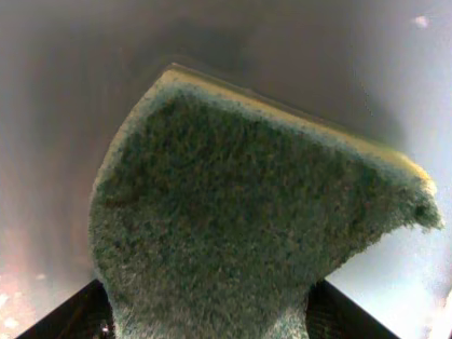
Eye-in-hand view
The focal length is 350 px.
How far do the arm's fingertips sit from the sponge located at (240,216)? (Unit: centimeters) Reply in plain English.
The distance from the fingertips to the sponge located at (240,216) is 3.0 centimeters.
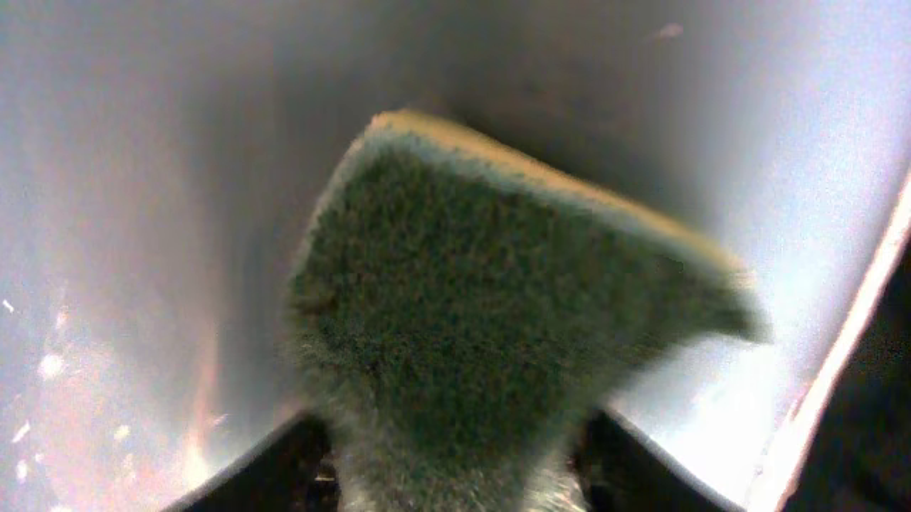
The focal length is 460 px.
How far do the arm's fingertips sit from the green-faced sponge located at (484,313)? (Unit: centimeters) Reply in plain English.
The distance from the fingertips to the green-faced sponge located at (484,313) is 3.2 centimeters.
